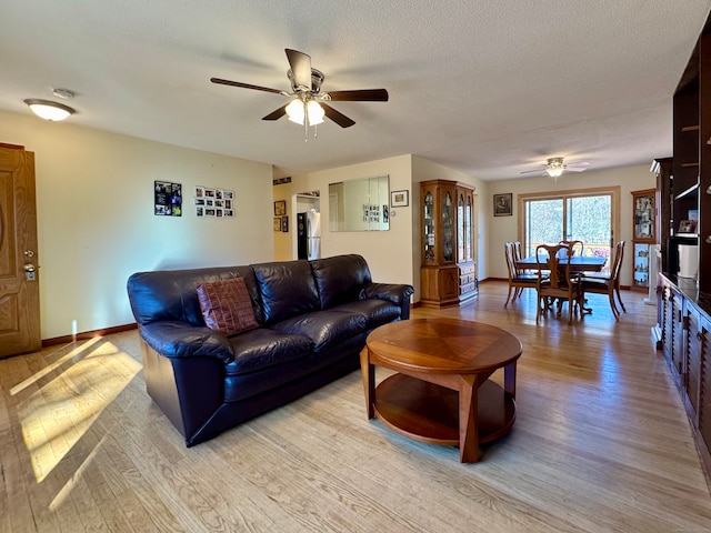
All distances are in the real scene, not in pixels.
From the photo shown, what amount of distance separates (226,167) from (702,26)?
5.13m

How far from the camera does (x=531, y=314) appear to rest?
187 inches

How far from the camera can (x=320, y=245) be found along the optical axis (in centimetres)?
677

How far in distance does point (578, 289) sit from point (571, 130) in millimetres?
2005

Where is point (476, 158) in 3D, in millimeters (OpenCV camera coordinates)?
(2004, -1801, 5688)

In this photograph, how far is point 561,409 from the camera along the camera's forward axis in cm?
218

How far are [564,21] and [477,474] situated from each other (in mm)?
2569

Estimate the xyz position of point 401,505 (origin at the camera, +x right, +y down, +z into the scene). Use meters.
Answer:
(0.19, 1.00, 1.43)

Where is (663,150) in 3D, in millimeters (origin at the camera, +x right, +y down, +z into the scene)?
(4683, -1763, 5195)

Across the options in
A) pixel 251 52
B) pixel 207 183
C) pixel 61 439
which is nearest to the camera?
pixel 61 439

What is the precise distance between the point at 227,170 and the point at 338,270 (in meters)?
2.88

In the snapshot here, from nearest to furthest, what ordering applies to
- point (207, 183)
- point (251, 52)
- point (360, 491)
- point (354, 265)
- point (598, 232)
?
point (360, 491)
point (251, 52)
point (354, 265)
point (207, 183)
point (598, 232)

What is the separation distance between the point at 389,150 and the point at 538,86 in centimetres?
239

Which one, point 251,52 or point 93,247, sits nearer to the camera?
point 251,52

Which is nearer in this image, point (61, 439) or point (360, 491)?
point (360, 491)

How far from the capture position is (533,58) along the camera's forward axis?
2445 mm

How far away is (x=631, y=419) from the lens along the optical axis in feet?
6.72

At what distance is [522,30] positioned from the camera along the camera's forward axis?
6.95 feet

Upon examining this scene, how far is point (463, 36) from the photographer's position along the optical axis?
2.17 m

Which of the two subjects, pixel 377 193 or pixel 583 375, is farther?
pixel 377 193

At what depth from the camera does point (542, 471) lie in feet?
5.31

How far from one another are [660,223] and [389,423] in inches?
139

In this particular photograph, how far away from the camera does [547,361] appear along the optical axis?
3010 millimetres
